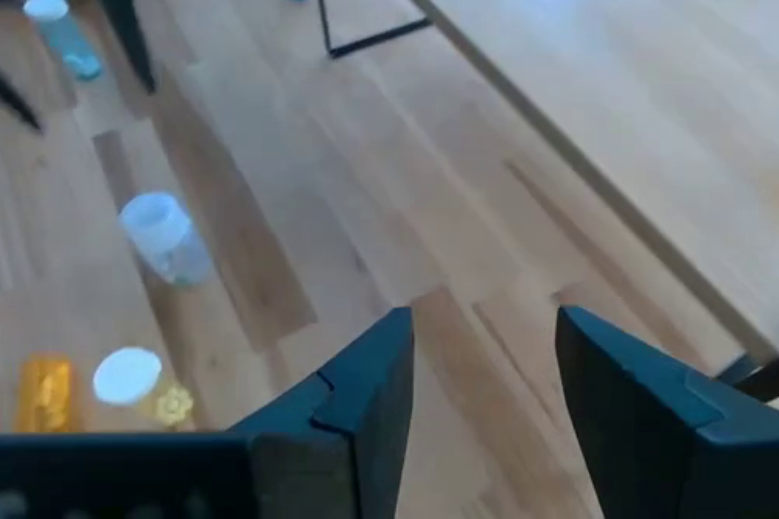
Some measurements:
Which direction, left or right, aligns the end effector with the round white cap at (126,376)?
left
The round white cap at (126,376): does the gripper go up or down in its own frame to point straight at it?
down
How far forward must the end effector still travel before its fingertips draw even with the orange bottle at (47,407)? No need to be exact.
5 in
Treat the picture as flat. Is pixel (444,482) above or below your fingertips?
below
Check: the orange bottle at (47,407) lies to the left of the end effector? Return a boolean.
true
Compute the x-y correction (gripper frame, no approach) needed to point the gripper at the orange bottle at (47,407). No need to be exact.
left by 9 in and down by 5 in
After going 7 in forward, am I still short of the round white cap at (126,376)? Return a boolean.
false
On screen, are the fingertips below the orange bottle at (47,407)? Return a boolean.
false
